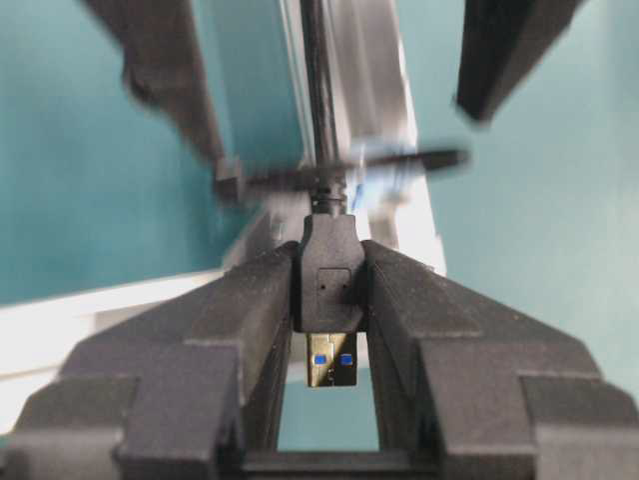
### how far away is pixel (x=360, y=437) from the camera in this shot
roughly 202 millimetres

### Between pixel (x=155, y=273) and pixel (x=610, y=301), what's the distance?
roughly 153 millimetres

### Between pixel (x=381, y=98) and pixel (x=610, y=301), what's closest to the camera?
pixel (x=381, y=98)

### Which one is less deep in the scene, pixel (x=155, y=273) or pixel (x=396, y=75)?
pixel (x=155, y=273)

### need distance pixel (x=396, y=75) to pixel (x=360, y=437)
roughly 112 millimetres

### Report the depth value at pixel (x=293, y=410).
roughly 200 millimetres

